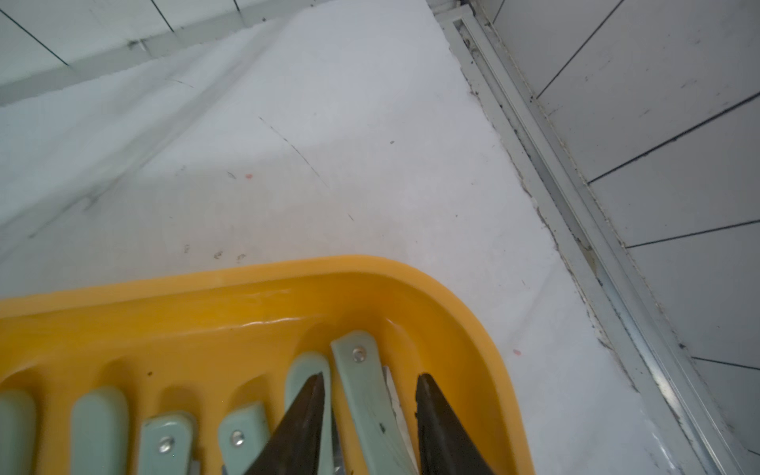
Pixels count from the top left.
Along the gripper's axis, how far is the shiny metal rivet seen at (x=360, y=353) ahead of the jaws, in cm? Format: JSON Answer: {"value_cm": 2.6}
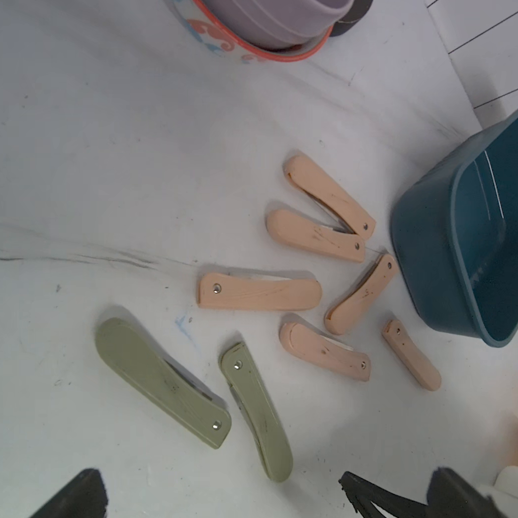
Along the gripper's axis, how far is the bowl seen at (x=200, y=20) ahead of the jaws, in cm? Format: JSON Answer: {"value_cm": 14.9}
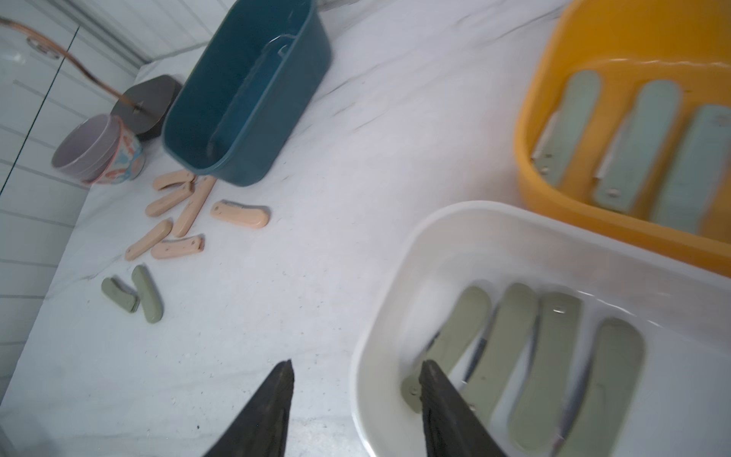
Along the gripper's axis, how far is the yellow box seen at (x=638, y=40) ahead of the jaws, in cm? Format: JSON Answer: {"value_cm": 16.4}
